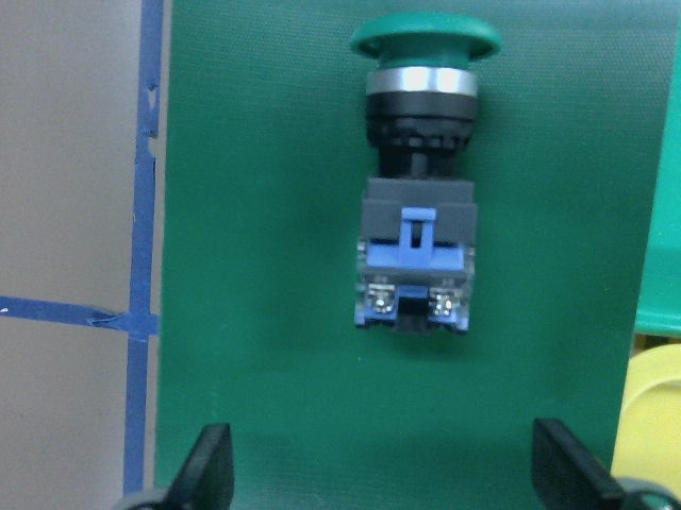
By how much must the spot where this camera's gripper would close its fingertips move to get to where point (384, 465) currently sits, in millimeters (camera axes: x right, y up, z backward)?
(2, -11, -1)

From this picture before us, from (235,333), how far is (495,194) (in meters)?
0.092

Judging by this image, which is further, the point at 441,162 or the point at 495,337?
the point at 495,337

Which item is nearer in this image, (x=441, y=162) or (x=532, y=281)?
(x=441, y=162)

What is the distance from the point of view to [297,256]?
0.512 feet

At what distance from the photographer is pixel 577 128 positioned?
146mm

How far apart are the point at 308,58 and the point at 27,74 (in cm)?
15.9

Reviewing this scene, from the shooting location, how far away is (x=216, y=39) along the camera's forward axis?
15.0 cm

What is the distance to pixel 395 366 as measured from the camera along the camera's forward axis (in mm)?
158

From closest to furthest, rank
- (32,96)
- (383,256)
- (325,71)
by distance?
(383,256) → (325,71) → (32,96)

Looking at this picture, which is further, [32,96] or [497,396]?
[32,96]

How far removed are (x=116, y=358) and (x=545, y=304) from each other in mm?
196

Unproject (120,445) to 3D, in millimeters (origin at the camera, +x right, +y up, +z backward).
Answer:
(-110, -95, -245)

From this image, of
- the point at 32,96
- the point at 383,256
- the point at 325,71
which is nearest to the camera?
the point at 383,256

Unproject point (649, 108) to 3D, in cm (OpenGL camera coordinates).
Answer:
(9.0, 4.3, -14.4)

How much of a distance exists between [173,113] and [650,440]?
0.242m

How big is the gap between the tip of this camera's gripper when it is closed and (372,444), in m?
0.005

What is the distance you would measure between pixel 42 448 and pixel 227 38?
224 mm

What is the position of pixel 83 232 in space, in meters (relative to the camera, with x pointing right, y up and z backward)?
(-0.123, 0.011, -0.234)

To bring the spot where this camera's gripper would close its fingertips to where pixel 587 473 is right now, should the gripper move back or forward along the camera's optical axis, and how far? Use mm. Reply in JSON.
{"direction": "back", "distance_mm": 47}

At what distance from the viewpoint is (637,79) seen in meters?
0.143

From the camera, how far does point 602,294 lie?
0.495 feet

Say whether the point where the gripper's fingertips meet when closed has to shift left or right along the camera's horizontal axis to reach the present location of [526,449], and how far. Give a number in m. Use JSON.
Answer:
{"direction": "right", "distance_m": 0.047}

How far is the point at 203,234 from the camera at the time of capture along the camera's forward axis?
0.157 m

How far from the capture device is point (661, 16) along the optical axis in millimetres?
141

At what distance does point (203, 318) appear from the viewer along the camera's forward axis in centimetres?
16.0

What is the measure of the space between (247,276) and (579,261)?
0.337 feet
